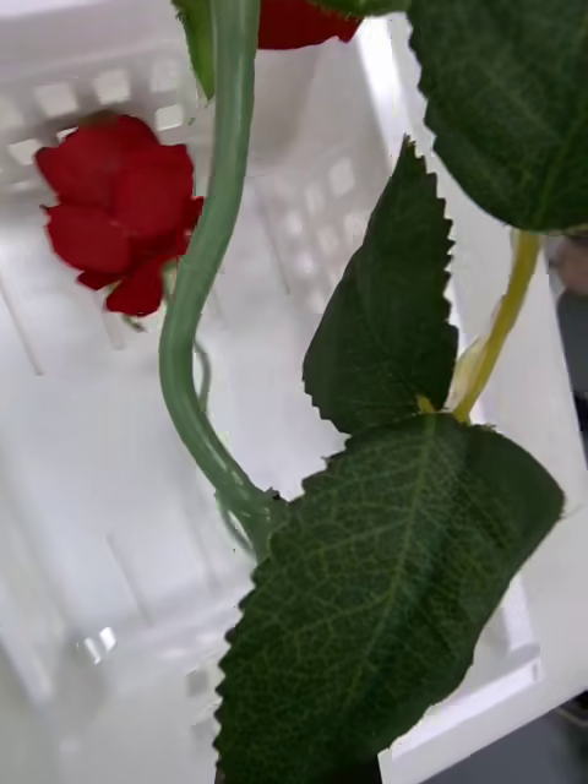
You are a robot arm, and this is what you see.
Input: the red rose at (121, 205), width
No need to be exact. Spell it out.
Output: Sixty-nine millimetres.
